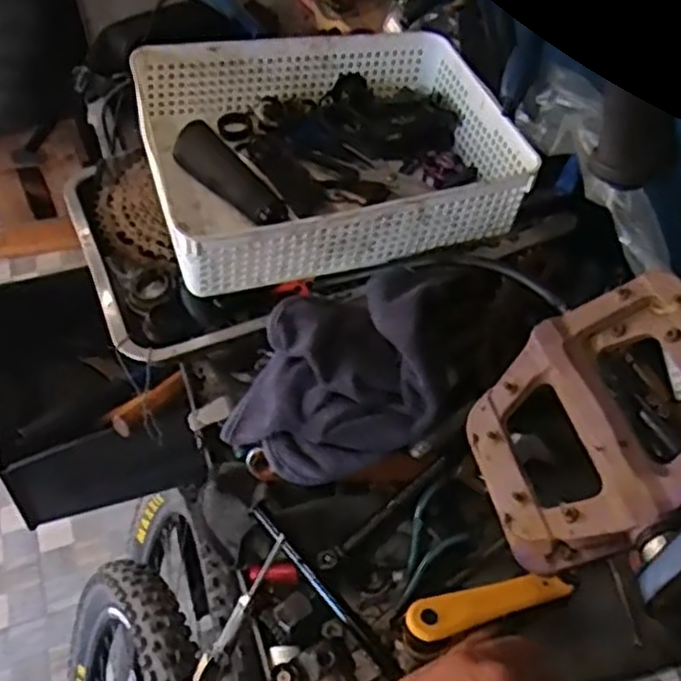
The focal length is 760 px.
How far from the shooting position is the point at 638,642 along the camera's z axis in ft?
1.802

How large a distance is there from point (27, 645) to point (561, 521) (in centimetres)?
139.4

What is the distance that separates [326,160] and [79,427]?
417mm

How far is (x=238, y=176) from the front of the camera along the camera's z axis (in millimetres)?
692

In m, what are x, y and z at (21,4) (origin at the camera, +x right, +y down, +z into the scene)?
(-0.660, -0.695, 1.574)

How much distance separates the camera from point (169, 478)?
92.8 centimetres

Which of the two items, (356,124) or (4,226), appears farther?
(4,226)

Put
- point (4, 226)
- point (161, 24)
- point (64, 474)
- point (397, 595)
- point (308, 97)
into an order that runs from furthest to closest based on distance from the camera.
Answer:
1. point (4, 226)
2. point (161, 24)
3. point (64, 474)
4. point (308, 97)
5. point (397, 595)

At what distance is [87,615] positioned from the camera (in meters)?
1.102

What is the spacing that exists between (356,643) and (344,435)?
0.499 feet

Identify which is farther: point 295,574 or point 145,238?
point 145,238

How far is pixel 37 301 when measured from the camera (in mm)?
1023

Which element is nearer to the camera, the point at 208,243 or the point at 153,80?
the point at 208,243

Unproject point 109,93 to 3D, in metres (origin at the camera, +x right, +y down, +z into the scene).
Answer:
(-0.313, -0.334, 1.029)

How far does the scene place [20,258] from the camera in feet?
6.723

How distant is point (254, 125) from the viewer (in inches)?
30.48

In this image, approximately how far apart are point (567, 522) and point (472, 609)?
11.08 inches

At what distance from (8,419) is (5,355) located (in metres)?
0.125

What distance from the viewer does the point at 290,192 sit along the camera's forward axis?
0.716 m

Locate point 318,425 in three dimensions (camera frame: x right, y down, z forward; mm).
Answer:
(-17, 64, 574)

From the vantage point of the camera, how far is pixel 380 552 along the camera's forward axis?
0.579 metres

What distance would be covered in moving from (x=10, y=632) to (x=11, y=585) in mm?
94

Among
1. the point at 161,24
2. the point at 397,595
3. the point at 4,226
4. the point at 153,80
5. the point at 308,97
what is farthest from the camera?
the point at 4,226
